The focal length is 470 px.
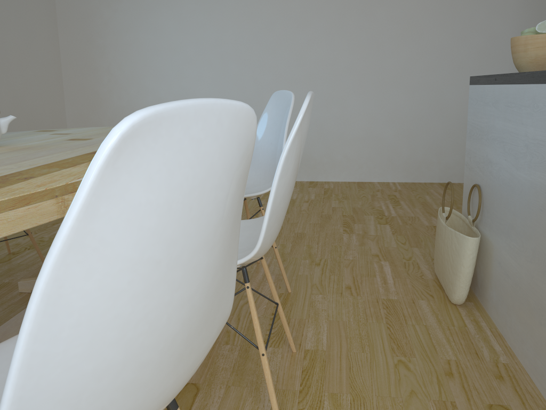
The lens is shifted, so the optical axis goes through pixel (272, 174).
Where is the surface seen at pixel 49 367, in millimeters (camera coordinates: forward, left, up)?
(445, 211, -181)

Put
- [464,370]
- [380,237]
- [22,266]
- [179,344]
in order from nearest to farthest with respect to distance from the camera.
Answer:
[179,344]
[464,370]
[22,266]
[380,237]

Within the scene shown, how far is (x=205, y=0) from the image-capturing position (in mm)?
4480

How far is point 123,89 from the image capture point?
475 centimetres

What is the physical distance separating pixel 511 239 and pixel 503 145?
13.7 inches

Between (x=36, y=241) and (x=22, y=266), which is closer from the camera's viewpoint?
(x=22, y=266)

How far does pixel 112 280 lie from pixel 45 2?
485 cm

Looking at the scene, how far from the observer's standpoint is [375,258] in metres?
2.55

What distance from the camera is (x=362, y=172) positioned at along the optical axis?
4578 millimetres

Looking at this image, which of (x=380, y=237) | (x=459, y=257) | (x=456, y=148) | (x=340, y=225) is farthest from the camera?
(x=456, y=148)

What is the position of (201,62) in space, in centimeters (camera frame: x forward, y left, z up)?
(459, 69, 110)

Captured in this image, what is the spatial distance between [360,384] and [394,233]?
1.62 m

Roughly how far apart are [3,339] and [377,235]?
6.79ft

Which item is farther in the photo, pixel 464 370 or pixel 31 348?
pixel 464 370

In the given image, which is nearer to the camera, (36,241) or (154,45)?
(36,241)

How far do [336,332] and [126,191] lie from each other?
1.51 metres

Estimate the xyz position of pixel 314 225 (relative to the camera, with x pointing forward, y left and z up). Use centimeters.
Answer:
(317, -28, -34)

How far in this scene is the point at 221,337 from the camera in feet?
5.78

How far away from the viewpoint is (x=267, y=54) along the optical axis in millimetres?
4496

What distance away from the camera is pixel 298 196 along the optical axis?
4.03 metres

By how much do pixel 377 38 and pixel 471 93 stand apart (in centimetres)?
233

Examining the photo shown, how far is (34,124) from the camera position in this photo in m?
4.37

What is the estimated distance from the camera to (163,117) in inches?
17.8
